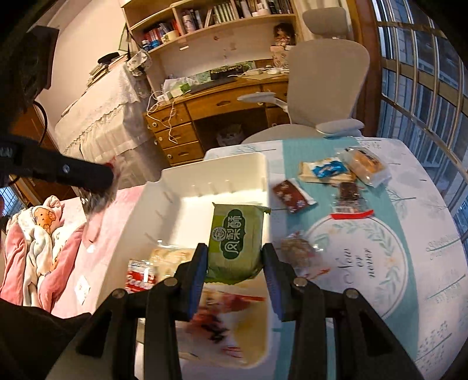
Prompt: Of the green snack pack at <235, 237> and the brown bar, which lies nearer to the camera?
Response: green snack pack

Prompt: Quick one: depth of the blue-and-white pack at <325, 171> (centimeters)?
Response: 32.1

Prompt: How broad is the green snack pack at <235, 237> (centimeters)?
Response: 3.6

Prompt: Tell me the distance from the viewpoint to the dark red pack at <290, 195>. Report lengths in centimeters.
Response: 32.3

